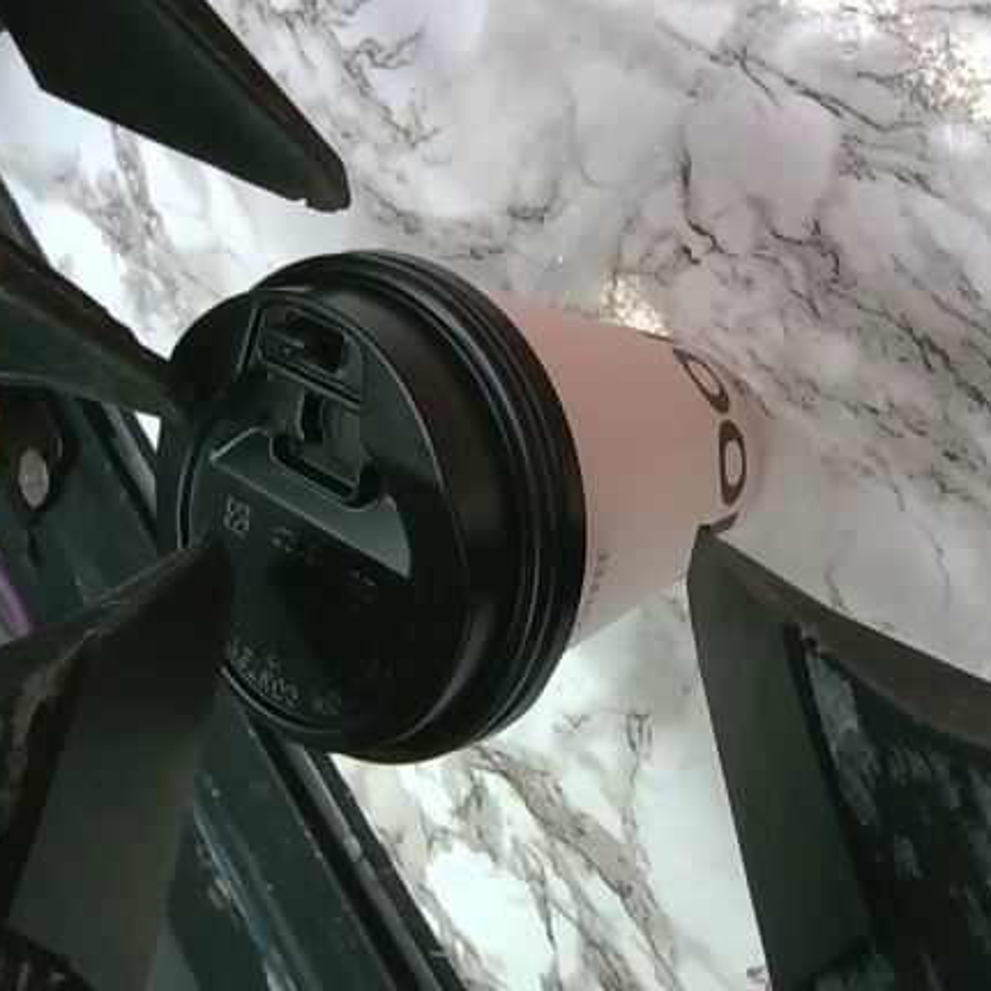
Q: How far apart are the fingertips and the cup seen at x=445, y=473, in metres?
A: approx 0.026 m
